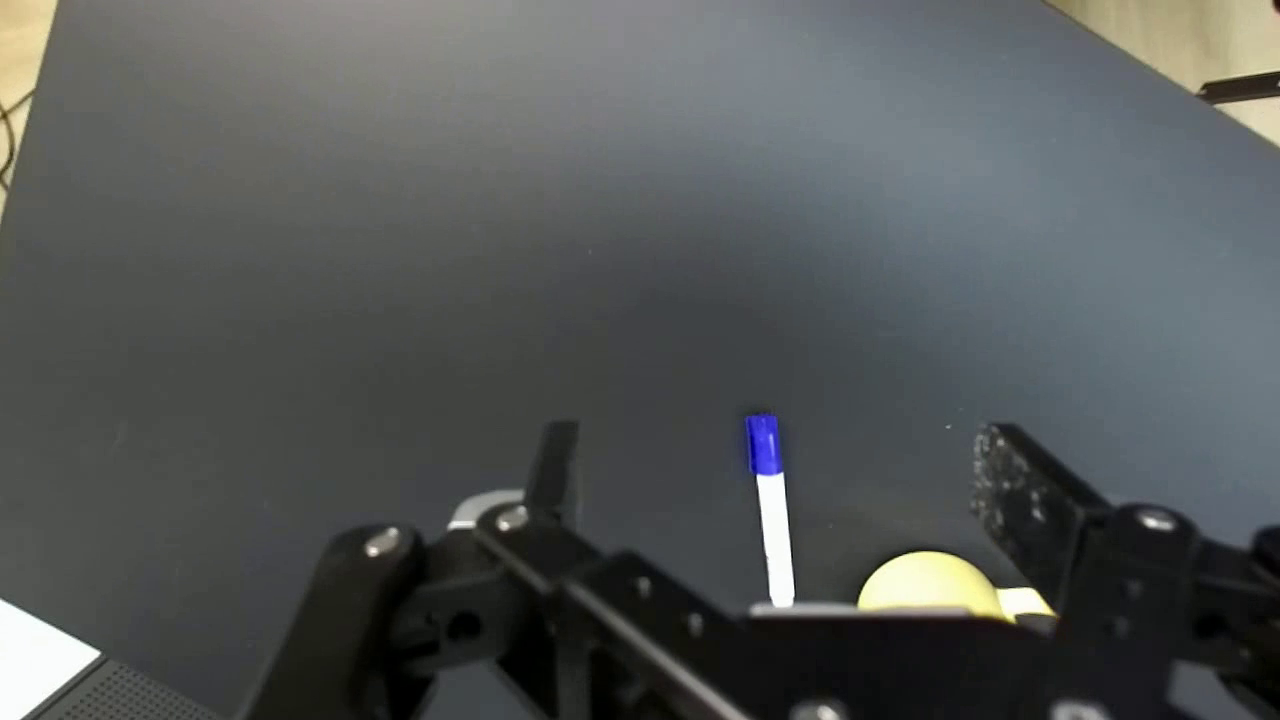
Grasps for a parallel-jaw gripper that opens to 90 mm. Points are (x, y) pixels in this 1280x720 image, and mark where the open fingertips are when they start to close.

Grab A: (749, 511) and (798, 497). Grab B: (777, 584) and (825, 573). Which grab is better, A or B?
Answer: A

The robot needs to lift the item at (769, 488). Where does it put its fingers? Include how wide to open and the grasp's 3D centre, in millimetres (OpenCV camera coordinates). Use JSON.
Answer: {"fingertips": [[746, 510], [804, 504]], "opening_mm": 37, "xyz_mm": [83, 91, 466]}

